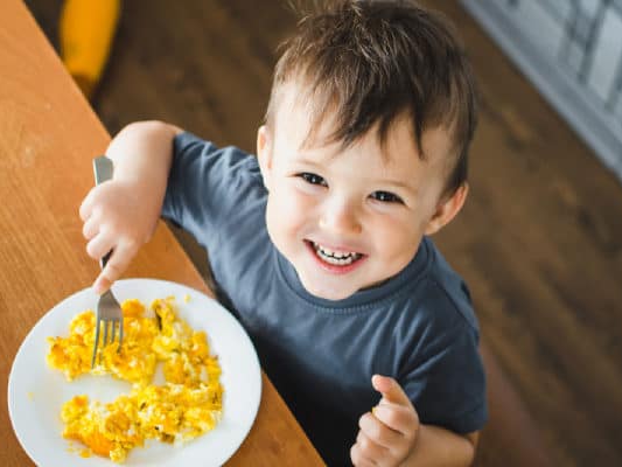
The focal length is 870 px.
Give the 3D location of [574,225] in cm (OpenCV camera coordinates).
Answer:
(61, -2, 199)

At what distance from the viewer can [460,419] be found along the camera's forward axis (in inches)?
37.6

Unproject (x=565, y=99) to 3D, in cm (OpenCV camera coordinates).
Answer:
(63, -33, 212)

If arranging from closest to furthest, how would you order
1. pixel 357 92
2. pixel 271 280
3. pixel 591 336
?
pixel 357 92
pixel 271 280
pixel 591 336

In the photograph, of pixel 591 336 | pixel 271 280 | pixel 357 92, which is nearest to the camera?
pixel 357 92

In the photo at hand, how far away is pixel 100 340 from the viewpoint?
831 millimetres

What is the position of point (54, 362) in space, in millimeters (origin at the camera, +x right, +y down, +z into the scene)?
(-242, 122, 820)

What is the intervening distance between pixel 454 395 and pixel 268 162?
1.07 ft

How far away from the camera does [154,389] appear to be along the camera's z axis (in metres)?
0.83

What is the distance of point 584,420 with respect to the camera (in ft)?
5.77

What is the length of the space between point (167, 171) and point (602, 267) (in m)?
1.23

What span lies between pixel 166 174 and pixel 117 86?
3.91ft

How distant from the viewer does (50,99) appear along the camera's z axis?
0.96 meters

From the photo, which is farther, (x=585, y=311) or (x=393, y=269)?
(x=585, y=311)

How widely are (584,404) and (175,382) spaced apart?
118 cm

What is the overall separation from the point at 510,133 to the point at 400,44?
1354 mm

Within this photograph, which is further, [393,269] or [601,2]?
[601,2]

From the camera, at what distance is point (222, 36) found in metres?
2.25

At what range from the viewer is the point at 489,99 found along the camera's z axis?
2.16 m

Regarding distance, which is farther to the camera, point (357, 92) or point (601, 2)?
point (601, 2)

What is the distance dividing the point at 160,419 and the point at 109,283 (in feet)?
0.47

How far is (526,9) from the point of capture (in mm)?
2112

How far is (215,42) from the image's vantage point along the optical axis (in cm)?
224
